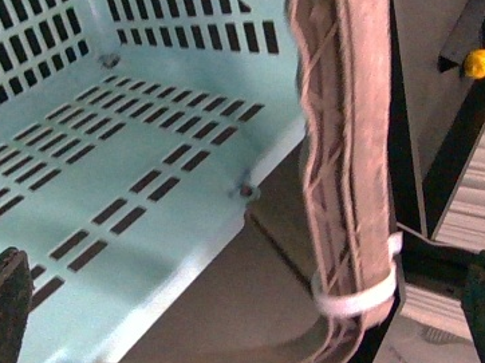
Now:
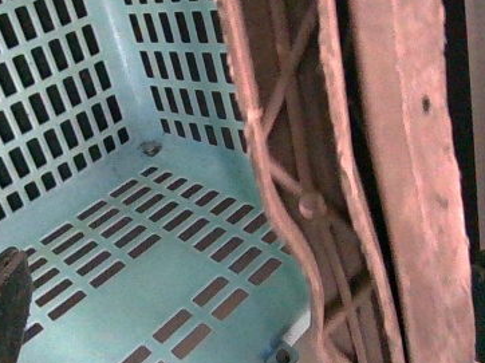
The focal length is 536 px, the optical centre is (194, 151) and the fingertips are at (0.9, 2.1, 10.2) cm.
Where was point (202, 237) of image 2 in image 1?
[166, 119]
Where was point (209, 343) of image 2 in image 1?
[179, 188]
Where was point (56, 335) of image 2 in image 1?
[37, 200]
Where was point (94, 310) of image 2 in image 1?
[71, 180]
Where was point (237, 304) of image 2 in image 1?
[202, 160]
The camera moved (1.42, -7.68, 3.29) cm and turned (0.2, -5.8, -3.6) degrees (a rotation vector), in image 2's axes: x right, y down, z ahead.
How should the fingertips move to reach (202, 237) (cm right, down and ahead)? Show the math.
Match in image 1: (166, 119)
Lens distortion: small
Corrected for the turn = (166, 119) rotated by (-0.2, 5.8, 3.6) degrees = (222, 121)
Shift in y = 121 - 237 = -116 px
Pixels from centre = 121 - 151 = -30 px
Depth = (focal length * move down - pixels from centre * move ahead) / shift = (536 * (-7.68) - (-30) * 3.29) / (-116) = (-4116.48 - (-98.7)) / (-116) = -4017.78 / (-116) = 34.6 cm
Right of the camera = (x - centre x) * depth / focal length = (202 - 194) * 34.6 / 536 = 0.5 cm
Down from the camera = (y - centre y) * depth / focal length = (237 - 151) * 34.6 / 536 = 5.6 cm
From the fingertips = (right, down, depth) - fingertips = (0.5, 5.6, 34.6) - (0.9, 2.1, 10.2) = (-0.4, 3.5, 24.4) cm
Between the fingers? no
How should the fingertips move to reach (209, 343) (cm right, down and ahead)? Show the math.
Match in image 1: (179, 188)
Lens distortion: small
Corrected for the turn = (179, 188) rotated by (-0.2, 5.8, 3.6) degrees = (231, 191)
Shift in y = 191 - 343 = -152 px
Pixels from centre = 191 - 151 = 40 px
Depth = (focal length * move down - pixels from centre * move ahead) / shift = (536 * (-7.68) - 40 * 3.29) / (-152) = (-4116.48 - 131.6) / (-152) = -4248.08 / (-152) = 27.9 cm
Right of the camera = (x - centre x) * depth / focal length = (209 - 194) * 27.9 / 536 = 0.8 cm
Down from the camera = (y - centre y) * depth / focal length = (343 - 151) * 27.9 / 536 = 10.0 cm
From the fingertips = (right, down, depth) - fingertips = (0.8, 10.0, 27.9) - (0.9, 2.1, 10.2) = (-0.1, 7.9, 17.7) cm
Between the fingers? no
